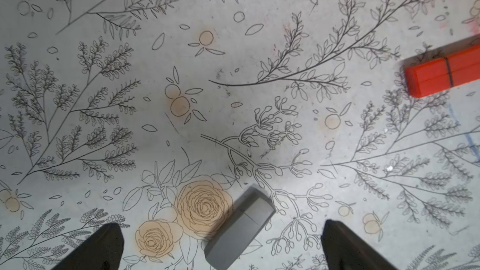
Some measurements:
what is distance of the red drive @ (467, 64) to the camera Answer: about 0.115 m
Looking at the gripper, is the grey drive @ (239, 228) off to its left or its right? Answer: right
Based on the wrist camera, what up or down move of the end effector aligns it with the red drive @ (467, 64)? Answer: 0.056 m up
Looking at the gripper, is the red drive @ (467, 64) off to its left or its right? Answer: right
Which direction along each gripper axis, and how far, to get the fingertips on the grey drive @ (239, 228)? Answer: 0.013 m right; 0.036 m down; 0.027 m forward
